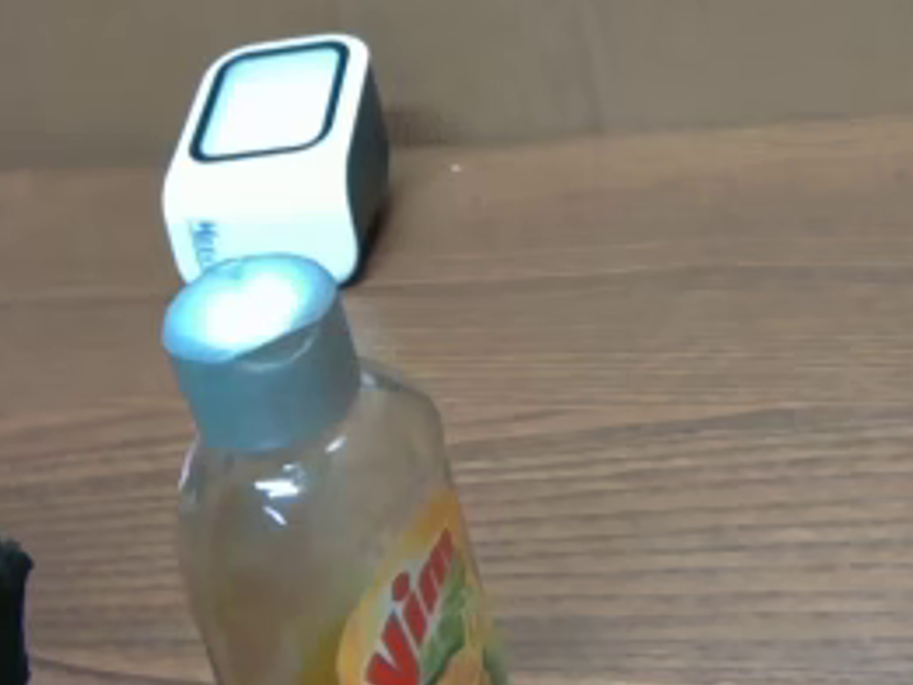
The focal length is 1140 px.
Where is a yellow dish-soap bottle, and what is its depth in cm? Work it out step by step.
Pixel: (341, 616)
Opposite edges: (191, 592), (459, 513)
Apparent size = √((459 - 191)² + (592 - 513)²) = 279 px
Real size ≈ 5.3 cm
Depth = focal length × real size / apparent size = 1140 × 5.3 / 279 = 21.7 cm
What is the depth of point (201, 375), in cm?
20.1
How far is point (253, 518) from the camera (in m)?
0.210
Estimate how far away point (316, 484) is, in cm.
21.2
